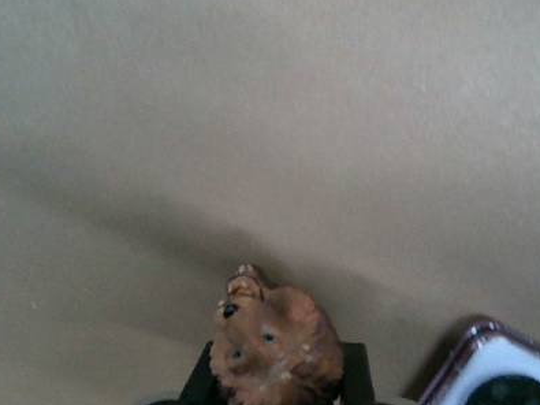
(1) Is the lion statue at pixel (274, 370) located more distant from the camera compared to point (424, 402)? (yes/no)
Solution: No
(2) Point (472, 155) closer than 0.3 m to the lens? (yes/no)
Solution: Yes
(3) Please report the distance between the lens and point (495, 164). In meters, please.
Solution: About 0.167 m
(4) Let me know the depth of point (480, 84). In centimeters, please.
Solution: About 16.2 cm
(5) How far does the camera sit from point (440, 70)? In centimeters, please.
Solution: About 16.2 cm
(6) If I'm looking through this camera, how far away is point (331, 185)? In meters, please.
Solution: About 0.174 m
